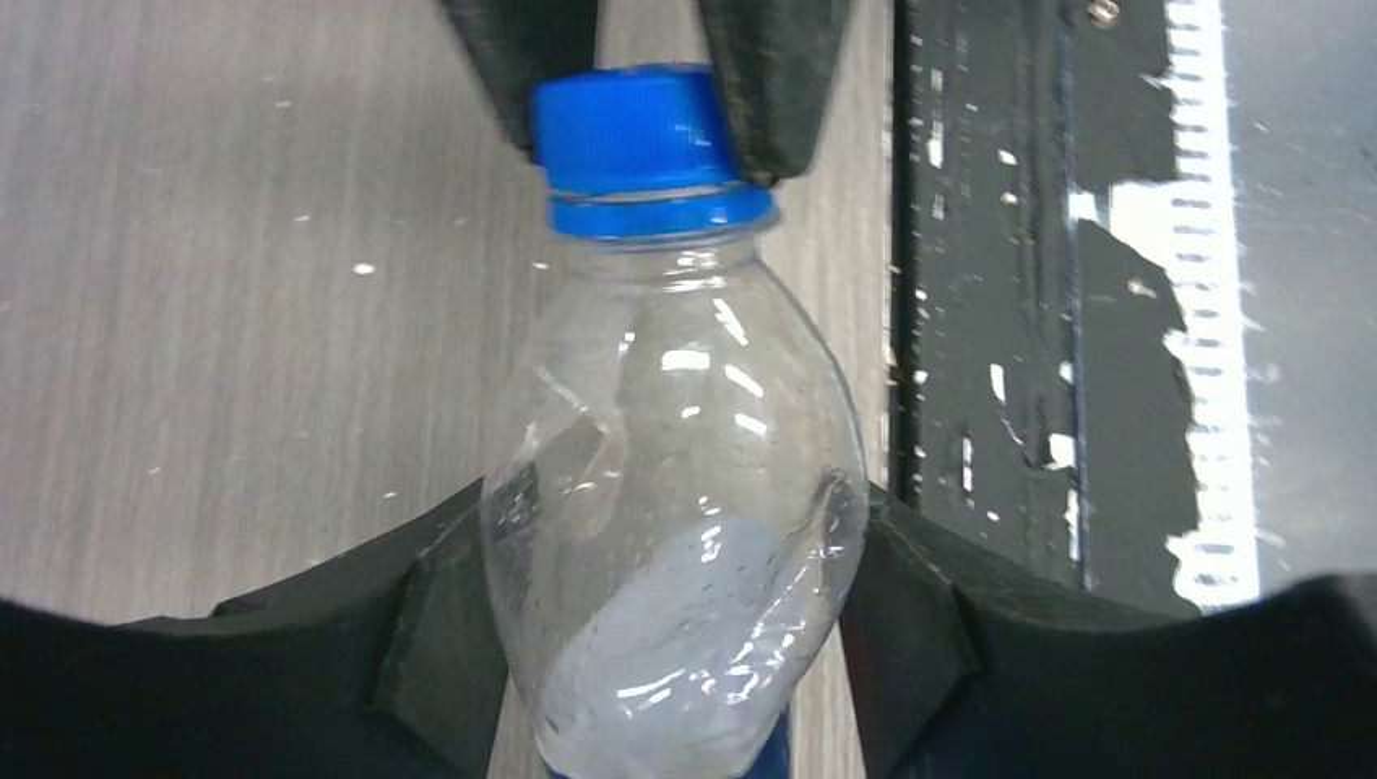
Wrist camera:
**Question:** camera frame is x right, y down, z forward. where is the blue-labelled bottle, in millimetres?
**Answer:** (-1, 11, 85)

